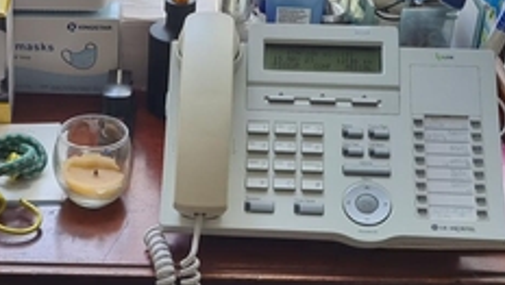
The breadth of the office desk telephone at (312,162) is about 22 cm.
At its longest, the office desk telephone at (312,162) measures roughly 32 cm.
